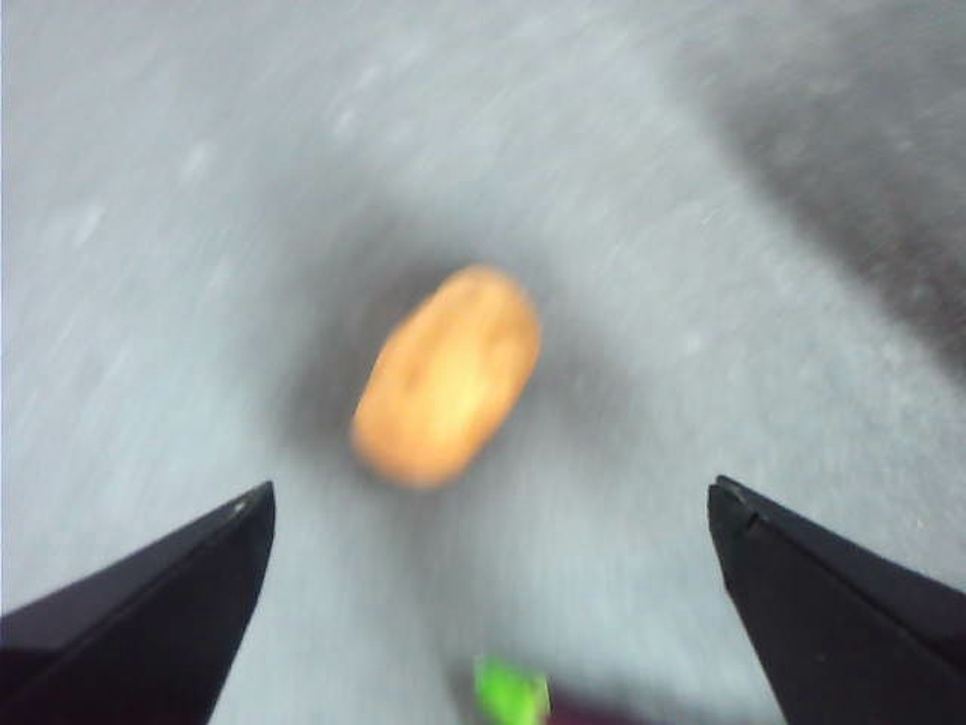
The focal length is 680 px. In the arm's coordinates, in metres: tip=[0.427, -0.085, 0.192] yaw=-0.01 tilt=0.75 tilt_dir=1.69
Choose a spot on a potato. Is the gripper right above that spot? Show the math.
Potato: at (450, 375)
Going straight down, the gripper lands at: (545, 578)
Offset right in the picture: about -0.032 m
Offset up in the picture: about 0.075 m
Picture right, in the arm's axes = (cos(yaw), sin(yaw)) = (cos(-0.01), sin(-0.01)) = (1.000, -0.010)
Picture up, in the arm's axes = (-sin(yaw), cos(yaw)) = (0.010, 1.000)
Move = offset right * picture right + offset up * picture up = -0.032 * (1.000, -0.010) + 0.075 * (0.010, 1.000) = (-0.031, 0.075) m
Goal = tip + move = (0.427, -0.085) + (-0.031, 0.075) = (0.396, -0.010) m
Length of the move = sqrt((-0.031)^2 + 0.075^2) = 0.081 m
Lined up (within 0.02 m)? 0.081 >= 0.02, so no
